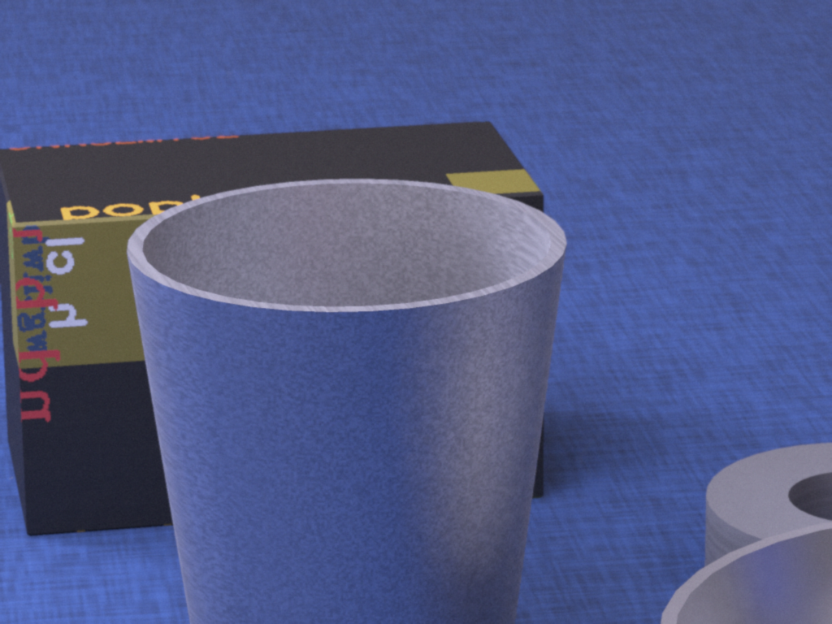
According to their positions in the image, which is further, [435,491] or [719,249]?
[719,249]

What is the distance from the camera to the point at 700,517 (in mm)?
857

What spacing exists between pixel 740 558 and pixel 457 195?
9.3 cm

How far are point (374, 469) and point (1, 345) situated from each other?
30.0 cm

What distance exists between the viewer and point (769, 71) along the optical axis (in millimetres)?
1234

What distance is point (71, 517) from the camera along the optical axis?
84.9 cm

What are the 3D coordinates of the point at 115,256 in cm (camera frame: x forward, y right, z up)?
(83.1, -6.8, 1.3)

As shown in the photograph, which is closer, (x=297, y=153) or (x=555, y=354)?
(x=297, y=153)

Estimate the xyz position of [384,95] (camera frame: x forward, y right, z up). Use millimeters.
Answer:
(1211, -10, 71)

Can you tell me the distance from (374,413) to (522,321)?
0.113 ft

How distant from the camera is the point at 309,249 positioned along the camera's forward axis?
76.1 cm

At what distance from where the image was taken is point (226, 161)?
871 millimetres

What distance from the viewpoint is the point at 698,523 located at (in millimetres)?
853

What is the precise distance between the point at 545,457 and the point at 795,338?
0.362ft

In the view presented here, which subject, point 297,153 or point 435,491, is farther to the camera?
point 297,153

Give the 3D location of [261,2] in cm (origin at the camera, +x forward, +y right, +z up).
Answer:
(133.4, -5.6, 11.2)

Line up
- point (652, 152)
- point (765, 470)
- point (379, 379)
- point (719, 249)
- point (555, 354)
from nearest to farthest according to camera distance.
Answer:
point (379, 379) < point (765, 470) < point (555, 354) < point (719, 249) < point (652, 152)

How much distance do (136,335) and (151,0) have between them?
1.687 ft

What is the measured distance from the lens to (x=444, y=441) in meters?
0.70

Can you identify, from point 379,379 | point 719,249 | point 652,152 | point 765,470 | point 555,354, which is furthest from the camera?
point 652,152

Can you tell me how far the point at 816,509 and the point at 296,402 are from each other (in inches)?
7.21

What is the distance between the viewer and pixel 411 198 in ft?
2.49

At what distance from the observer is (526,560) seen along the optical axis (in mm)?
833
